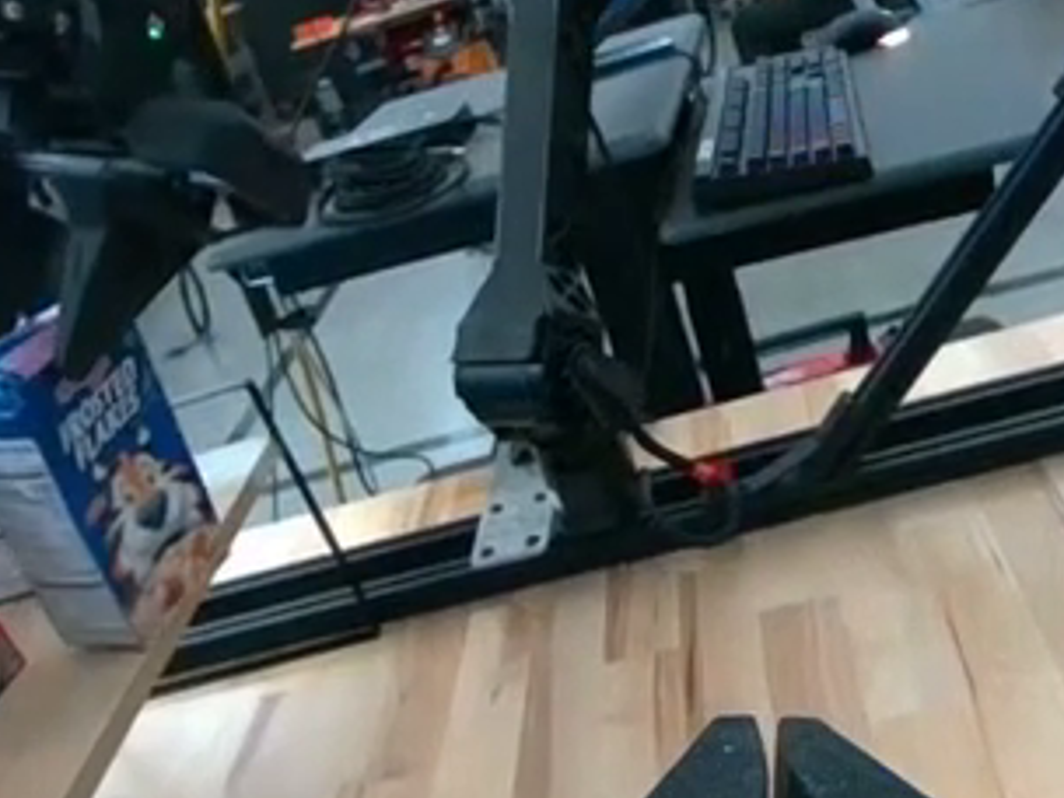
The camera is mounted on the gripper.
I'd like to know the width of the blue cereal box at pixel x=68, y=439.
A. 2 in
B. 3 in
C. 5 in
B.

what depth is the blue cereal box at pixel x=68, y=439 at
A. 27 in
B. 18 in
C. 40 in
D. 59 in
B.

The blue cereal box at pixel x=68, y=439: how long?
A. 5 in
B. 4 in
A.

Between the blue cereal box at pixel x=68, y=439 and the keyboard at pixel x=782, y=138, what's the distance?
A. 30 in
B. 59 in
A.

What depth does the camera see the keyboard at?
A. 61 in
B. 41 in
B.

